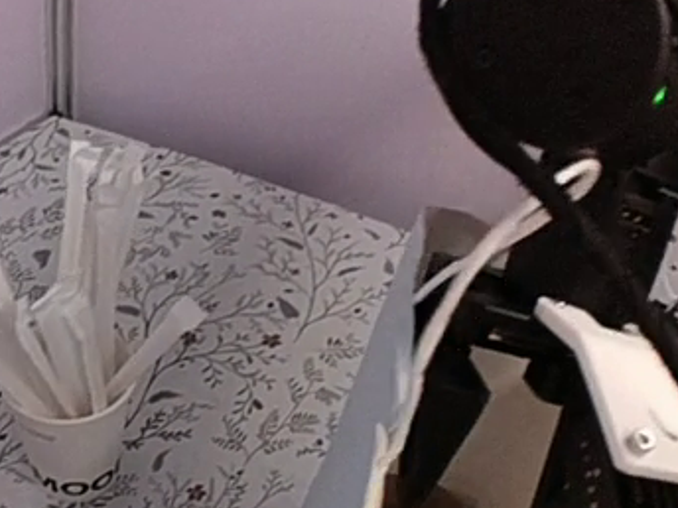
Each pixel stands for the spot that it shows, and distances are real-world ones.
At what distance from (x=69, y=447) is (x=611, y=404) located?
31.8 centimetres

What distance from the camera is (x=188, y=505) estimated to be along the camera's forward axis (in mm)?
445

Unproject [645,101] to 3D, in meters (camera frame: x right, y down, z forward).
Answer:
(0.069, -0.034, 0.139)

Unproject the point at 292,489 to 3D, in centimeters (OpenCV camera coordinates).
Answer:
(-3.1, 17.5, 47.9)

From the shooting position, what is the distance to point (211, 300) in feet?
2.070

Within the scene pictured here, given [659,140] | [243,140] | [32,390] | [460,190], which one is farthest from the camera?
[243,140]

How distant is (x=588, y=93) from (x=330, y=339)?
49.4cm

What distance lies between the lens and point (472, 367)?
228 millimetres

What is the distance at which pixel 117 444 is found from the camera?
0.403m

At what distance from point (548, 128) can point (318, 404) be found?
1.428ft

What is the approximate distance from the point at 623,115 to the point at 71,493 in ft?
1.346

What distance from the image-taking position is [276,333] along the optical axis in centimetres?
61.2

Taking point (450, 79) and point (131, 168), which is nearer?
point (450, 79)

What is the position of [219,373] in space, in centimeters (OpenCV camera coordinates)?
(-10.1, 10.1, 55.9)

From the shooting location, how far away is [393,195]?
33.62 inches

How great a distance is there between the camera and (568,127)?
150 millimetres

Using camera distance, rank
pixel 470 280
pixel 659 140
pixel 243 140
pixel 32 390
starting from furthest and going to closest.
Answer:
pixel 243 140 → pixel 32 390 → pixel 470 280 → pixel 659 140

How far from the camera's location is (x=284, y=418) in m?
0.533

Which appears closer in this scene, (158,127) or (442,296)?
(442,296)

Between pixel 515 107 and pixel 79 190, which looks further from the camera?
pixel 79 190

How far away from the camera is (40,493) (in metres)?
0.420

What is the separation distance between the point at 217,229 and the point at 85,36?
38.4 centimetres

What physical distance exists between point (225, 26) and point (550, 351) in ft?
2.282
